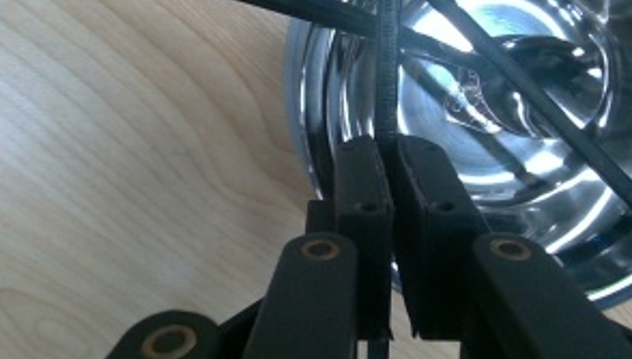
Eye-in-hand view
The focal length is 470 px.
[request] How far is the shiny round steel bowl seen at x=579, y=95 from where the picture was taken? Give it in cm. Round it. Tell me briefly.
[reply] Estimated at 16cm.
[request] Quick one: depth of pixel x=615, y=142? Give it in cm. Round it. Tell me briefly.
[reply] Roughly 16cm from the viewpoint.
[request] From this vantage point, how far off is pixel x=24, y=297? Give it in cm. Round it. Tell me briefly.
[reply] Estimated at 20cm.
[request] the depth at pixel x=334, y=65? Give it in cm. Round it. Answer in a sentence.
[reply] I'd say 11cm.
